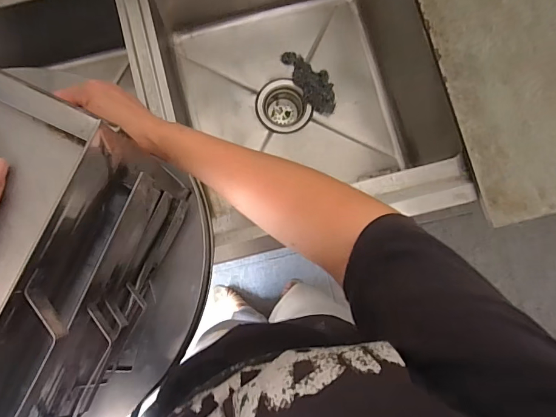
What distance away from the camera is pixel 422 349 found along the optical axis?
22.9 centimetres

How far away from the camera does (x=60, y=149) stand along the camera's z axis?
0.232 metres

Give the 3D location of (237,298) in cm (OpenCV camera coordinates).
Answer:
(-13.9, 29.8, 129.1)

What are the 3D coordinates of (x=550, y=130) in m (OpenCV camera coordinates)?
(0.389, -0.112, 0.594)

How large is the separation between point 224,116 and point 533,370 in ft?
2.191

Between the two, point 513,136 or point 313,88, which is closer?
point 513,136

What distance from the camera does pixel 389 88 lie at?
2.608 feet

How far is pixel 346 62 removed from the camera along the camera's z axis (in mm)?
822

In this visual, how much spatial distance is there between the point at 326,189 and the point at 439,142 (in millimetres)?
424

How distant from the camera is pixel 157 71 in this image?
578mm

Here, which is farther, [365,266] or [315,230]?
[315,230]

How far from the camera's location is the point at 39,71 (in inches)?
26.15

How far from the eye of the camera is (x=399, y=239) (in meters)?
0.290

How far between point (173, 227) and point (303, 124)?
1.367 ft

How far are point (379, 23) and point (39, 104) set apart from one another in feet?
2.300

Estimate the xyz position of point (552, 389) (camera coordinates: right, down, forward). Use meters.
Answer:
(0.123, 0.082, 0.190)

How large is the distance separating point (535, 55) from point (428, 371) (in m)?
0.574

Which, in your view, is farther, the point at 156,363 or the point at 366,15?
the point at 366,15

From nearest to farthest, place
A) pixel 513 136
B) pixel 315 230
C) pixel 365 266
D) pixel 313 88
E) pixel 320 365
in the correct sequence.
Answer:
pixel 320 365, pixel 365 266, pixel 315 230, pixel 513 136, pixel 313 88

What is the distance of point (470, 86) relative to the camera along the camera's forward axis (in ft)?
1.924

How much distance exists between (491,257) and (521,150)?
92.4 centimetres

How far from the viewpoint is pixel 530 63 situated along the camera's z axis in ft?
1.963

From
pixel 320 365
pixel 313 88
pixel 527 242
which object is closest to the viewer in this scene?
pixel 320 365
